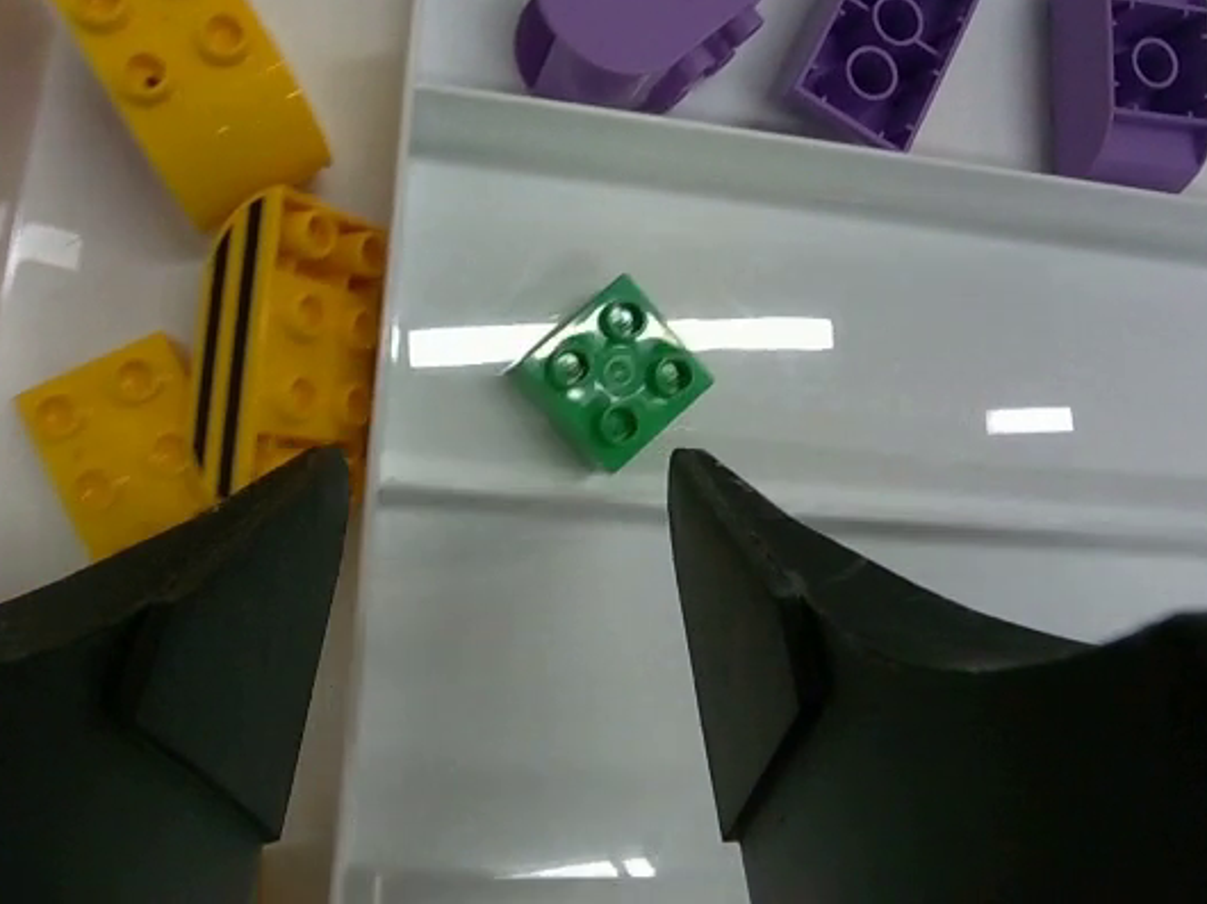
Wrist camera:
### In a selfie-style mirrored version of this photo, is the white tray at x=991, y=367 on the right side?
No.

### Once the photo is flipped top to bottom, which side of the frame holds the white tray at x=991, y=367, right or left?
Right.

